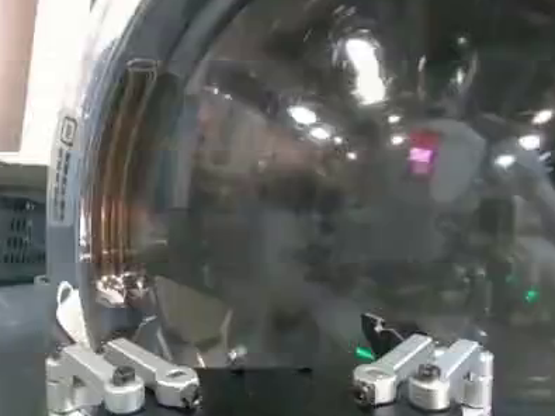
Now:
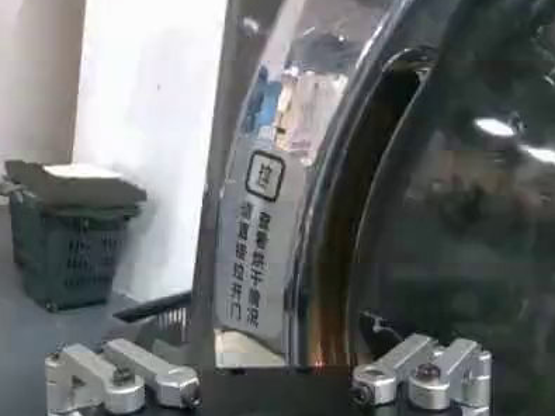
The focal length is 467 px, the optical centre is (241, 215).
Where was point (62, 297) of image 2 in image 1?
[2, 273]
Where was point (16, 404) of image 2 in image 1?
out of view
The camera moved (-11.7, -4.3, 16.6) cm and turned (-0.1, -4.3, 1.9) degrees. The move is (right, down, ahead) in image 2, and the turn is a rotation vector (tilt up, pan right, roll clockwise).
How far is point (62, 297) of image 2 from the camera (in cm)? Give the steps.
In image 1: (2, 273)
Lens distortion: small
Without the rotation = (2, 273) rotated by (0.1, 4.3, -1.9) degrees = (47, 277)
Parallax in y = 277 - 297 = -20 px
Pixels from centre = 277 - 215 = 62 px
Depth = (focal length · move down - pixels from centre · move ahead) / parallax = (467 · (-4.3) - 62 · 16.6) / (-20) = (-2008.1 - 1029.2) / (-20) = -3037.3 / (-20) = 151.9 cm
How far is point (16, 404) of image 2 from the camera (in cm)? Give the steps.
In image 1: out of view, so can't triangulate
Depth ≈ 100.6 cm
